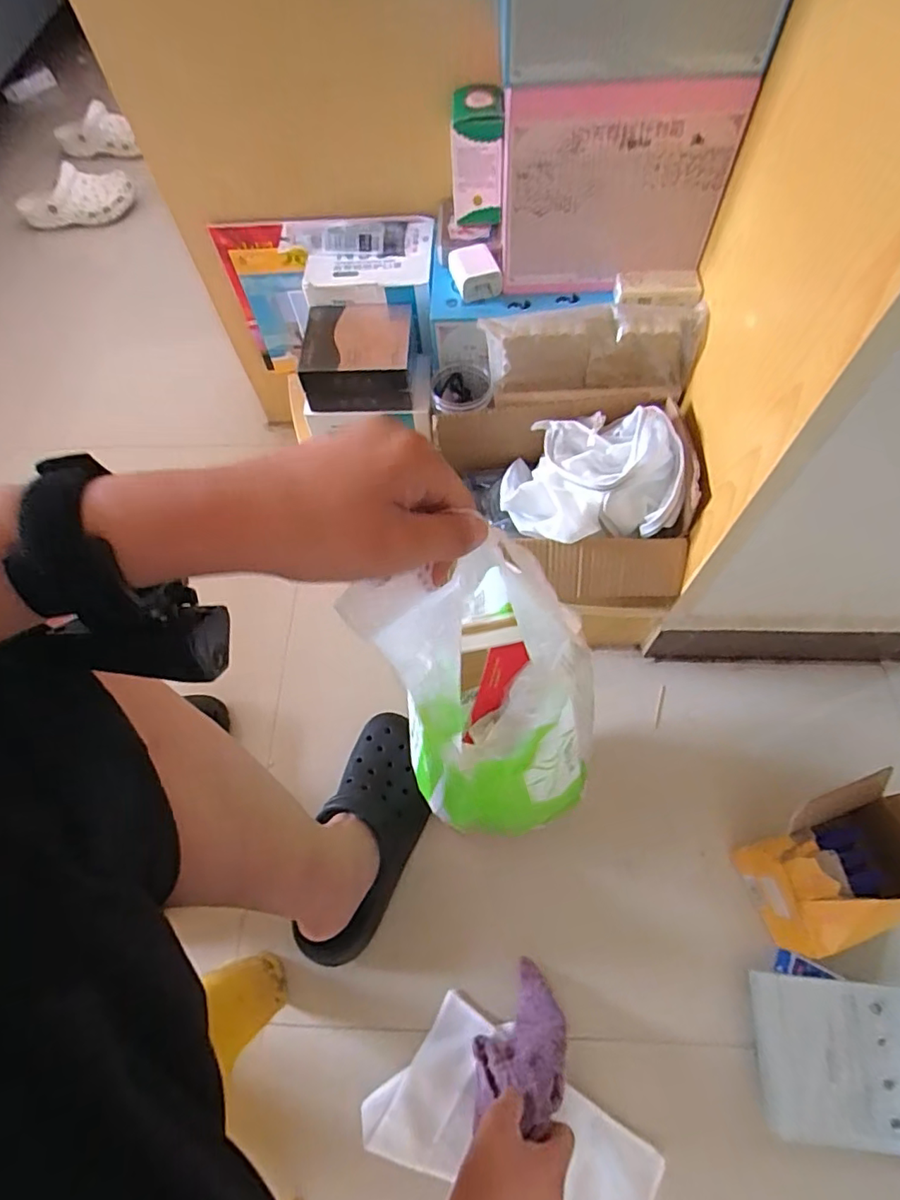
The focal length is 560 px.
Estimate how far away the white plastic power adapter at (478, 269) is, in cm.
59.3
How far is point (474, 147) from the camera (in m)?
0.558
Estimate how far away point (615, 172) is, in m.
0.498
